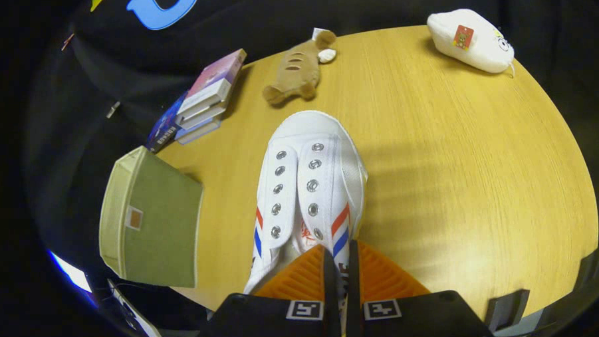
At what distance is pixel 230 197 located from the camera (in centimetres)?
39.7

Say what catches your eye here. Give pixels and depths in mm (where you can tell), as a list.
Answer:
- white canvas shoe (309, 176): 150 mm
- olive-green fabric storage box (152, 229)
- wooden table (465, 176): 221 mm
- white plush toy (470, 40): 211 mm
- brown plush toy (297, 73): 409 mm

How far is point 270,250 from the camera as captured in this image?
13.6 centimetres

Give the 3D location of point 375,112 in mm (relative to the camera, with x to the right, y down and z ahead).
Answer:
(124, -108, 338)

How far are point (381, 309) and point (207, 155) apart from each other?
520 mm

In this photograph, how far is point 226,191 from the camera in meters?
0.410

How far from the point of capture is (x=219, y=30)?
589 mm

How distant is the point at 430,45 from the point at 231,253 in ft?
2.099

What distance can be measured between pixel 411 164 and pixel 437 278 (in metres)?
0.176

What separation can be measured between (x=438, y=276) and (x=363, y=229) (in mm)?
118

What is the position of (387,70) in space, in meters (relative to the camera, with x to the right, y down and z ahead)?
(0.170, -0.229, 0.375)

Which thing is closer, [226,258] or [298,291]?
[298,291]

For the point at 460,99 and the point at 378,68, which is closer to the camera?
the point at 460,99

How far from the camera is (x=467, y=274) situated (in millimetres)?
165

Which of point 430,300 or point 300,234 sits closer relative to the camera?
point 430,300

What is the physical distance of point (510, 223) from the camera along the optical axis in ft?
0.527

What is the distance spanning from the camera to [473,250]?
0.574ft

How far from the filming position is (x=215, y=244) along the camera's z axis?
1.185ft
